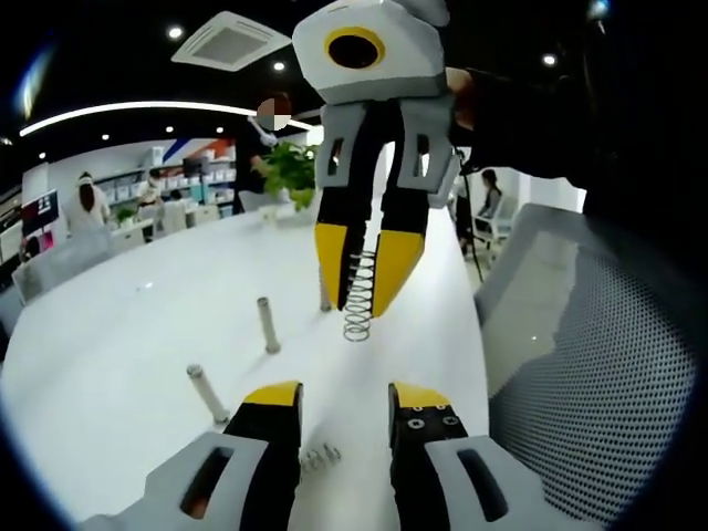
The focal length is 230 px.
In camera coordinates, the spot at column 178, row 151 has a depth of 3104 mm.
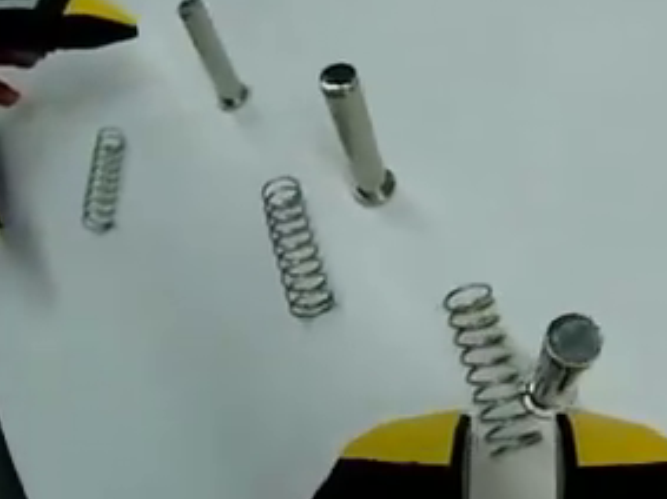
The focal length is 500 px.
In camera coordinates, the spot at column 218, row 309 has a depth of 182 mm.
